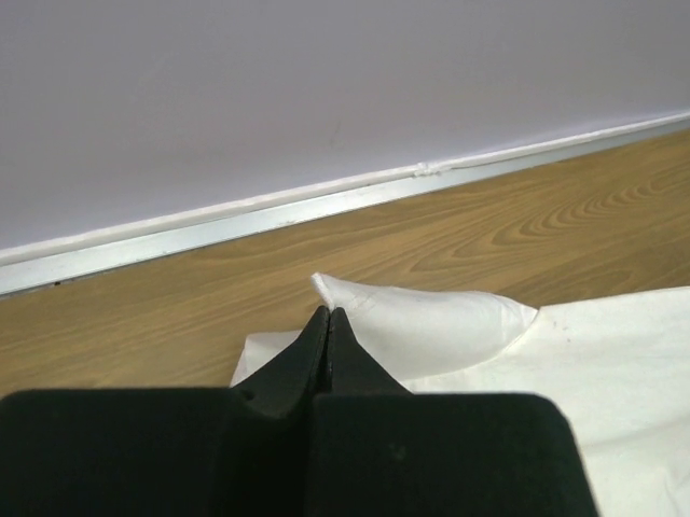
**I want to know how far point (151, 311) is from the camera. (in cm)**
around 29.8cm

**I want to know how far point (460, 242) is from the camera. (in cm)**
around 38.5cm

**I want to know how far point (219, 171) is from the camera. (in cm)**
around 30.3cm

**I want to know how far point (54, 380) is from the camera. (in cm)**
around 26.8cm

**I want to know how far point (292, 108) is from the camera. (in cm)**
around 26.7cm

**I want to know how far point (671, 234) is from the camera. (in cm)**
around 46.0cm

